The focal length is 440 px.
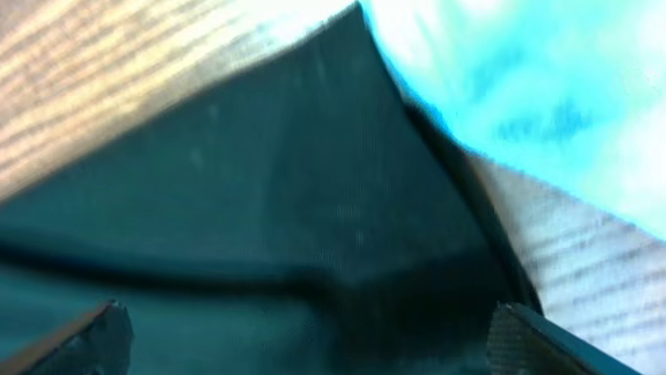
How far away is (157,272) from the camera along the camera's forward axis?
8.46 inches

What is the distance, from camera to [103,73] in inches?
7.18

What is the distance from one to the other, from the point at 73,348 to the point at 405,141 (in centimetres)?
12.5

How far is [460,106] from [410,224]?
5.2 cm

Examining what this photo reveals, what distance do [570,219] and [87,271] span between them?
22.5 cm

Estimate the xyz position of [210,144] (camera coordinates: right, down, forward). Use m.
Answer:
(-0.052, -0.018, 0.182)

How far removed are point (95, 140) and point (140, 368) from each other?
0.13 meters

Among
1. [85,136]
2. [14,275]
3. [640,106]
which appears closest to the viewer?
[640,106]

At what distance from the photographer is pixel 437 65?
14.7 centimetres

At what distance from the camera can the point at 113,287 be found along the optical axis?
0.736 feet

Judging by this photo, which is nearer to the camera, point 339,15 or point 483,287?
point 339,15

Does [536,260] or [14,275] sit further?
[14,275]

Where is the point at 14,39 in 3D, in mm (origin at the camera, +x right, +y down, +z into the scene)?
(-143, -66, 185)

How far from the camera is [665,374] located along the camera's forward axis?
0.18 metres

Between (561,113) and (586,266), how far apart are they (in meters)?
0.06

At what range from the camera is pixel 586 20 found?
0.447 ft

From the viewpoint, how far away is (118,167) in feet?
0.65

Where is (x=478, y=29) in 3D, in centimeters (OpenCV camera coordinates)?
(4.7, -5.2, 14.3)

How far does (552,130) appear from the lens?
14.6 cm

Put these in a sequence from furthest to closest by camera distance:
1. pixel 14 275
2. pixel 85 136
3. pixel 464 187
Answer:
pixel 14 275, pixel 85 136, pixel 464 187

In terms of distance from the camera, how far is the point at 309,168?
0.579ft
